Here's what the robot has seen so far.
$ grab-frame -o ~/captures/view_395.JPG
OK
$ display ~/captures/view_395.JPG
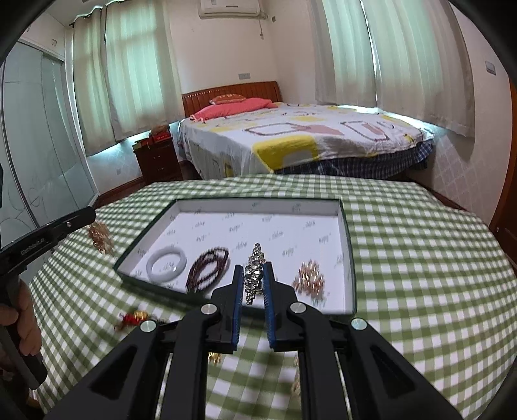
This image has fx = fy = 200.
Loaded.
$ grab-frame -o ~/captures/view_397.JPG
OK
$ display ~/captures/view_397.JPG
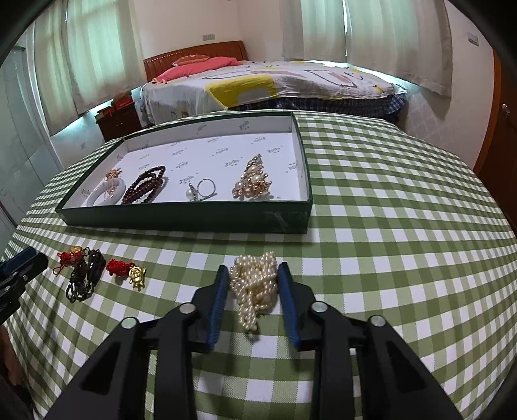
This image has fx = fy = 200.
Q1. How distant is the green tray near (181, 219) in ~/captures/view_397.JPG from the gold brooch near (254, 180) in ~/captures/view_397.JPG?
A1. 7.3 centimetres.

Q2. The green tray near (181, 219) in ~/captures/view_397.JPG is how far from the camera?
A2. 15.7 centimetres.

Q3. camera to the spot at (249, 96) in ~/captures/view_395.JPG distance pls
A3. 232.1 centimetres.

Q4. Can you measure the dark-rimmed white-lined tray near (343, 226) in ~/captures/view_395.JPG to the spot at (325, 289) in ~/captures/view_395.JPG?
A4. 10.3 centimetres.

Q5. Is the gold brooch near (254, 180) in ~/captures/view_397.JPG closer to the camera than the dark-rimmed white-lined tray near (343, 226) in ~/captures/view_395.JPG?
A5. Yes.

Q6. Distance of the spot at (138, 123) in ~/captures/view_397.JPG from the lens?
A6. 170.0 centimetres.

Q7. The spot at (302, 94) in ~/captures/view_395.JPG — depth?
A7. 207.4 centimetres.

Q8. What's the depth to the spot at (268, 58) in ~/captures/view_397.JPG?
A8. 182.1 centimetres.

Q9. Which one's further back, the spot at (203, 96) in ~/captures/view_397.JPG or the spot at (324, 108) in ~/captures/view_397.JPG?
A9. The spot at (324, 108) in ~/captures/view_397.JPG.

